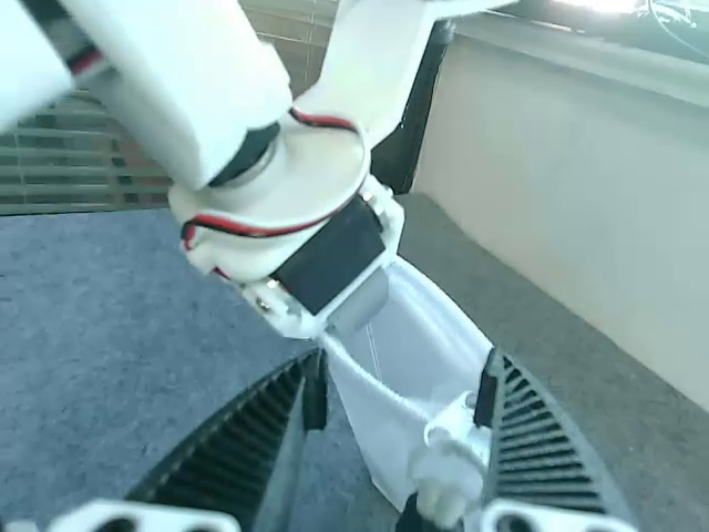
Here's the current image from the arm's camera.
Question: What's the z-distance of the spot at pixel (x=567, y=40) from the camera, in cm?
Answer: 51.1 cm

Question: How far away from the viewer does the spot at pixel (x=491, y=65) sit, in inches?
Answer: 25.3 in

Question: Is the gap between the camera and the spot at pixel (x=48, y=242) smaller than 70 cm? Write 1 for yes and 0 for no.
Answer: 1

